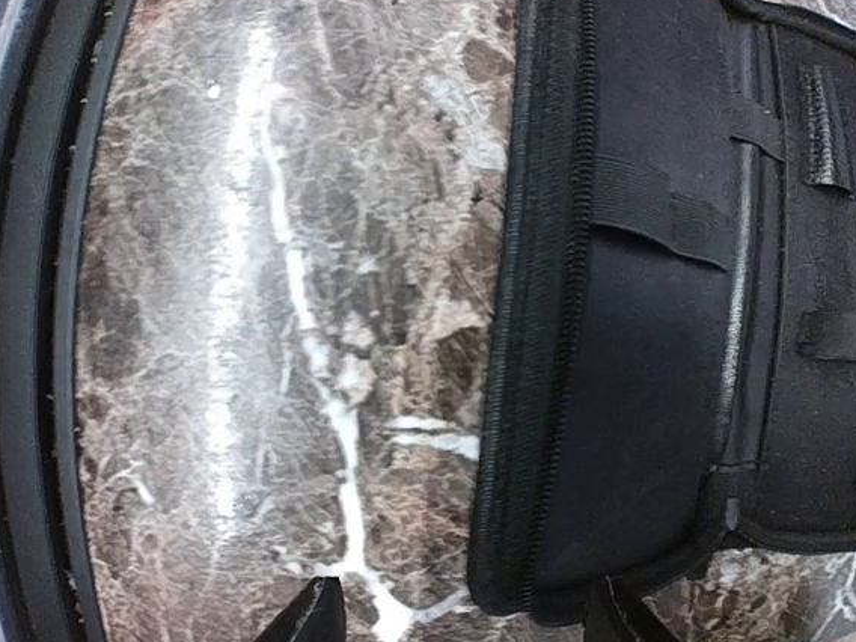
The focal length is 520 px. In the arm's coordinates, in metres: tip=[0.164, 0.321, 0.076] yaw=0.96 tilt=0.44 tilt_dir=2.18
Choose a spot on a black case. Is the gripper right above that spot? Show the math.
Black case: pixel (724, 276)
Where the gripper would land: (434, 499)
Offset right in the image ~ 0.094 m
Offset up in the image ~ 0.070 m
Image right, in the arm's axes = (cos(yaw), sin(yaw)) = (cos(0.96), sin(0.96)) = (0.574, 0.819)
Image up, in the arm's axes = (-sin(yaw), cos(yaw)) = (-0.819, 0.574)
Move = offset right * image right + offset up * image up = 0.094 * (0.574, 0.819) + 0.070 * (-0.819, 0.574) = (-0.003, 0.117) m
Goal = tip + move = (0.164, 0.321) + (-0.003, 0.117) = (0.161, 0.438) m
Length of the move = sqrt((-0.003)**2 + 0.117**2) = 0.117 m
Lined up (within 0.02 m)? 0.117 >= 0.02, so no
